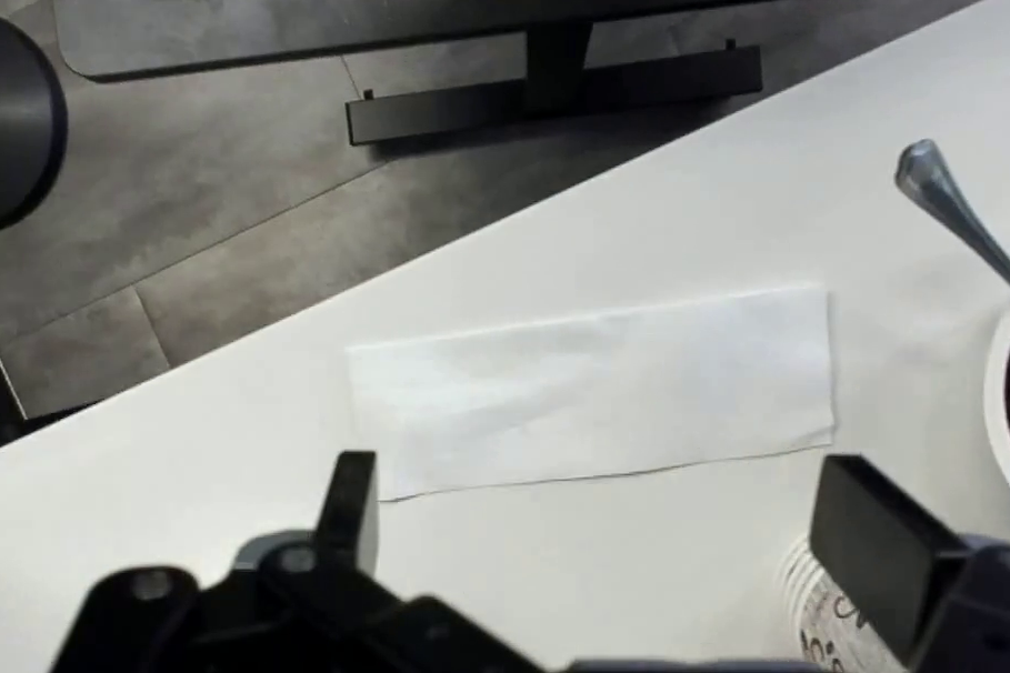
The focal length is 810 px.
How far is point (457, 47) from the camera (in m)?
1.274
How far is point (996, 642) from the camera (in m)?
0.088
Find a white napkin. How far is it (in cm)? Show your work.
Location: (633, 390)
Opposite edges: (359, 426), (830, 365)
Size in pixels = √((830 - 359)² + (426 - 365)²) = 475 px
Real size ≈ 23.7 cm
Distance = focal length × real size / size in pixels = 810 × 23.7 / 475 = 40.4 cm
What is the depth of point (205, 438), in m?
0.443
